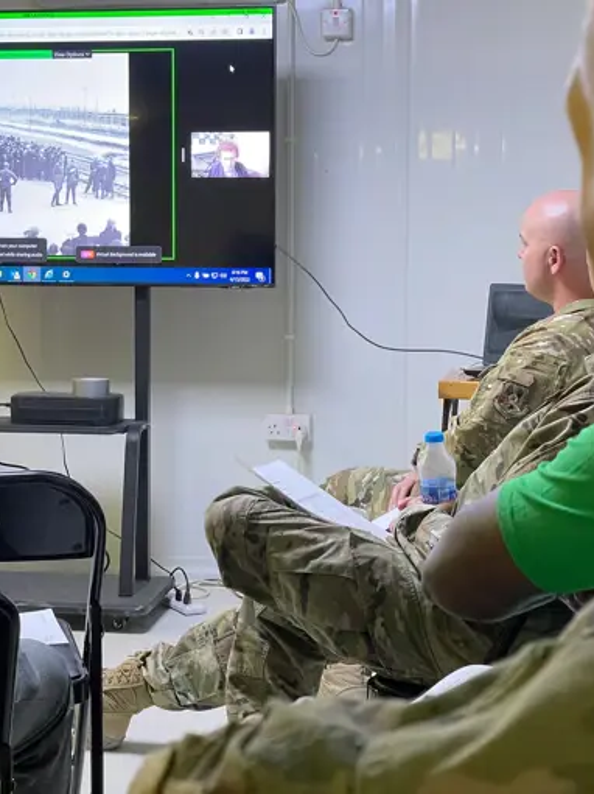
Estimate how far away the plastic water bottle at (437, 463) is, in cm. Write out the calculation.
Opposite edges: (432, 430), (438, 504)
Real size ≈ 14.4 cm
Apparent size = √((438 − 432)² + (504 − 430)²) = 74 px
Focal length ≈ 1110 px
Distance from the camera = focal length × real size ÷ apparent size = 1110 × 14.4 ÷ 74 = 216.0 cm
